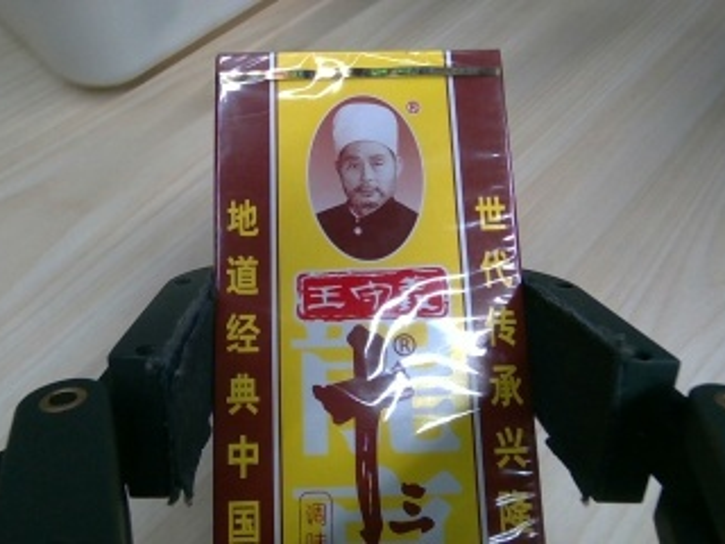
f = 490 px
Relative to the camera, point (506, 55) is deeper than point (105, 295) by 0.07 meters.
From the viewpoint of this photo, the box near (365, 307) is 0.08 meters away.
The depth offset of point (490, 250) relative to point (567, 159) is -0.11 meters.
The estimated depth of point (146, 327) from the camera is 0.07 meters.
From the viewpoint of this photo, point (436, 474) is 0.08 meters away.
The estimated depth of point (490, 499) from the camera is 0.08 meters.
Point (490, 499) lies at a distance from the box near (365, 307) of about 0.04 meters.
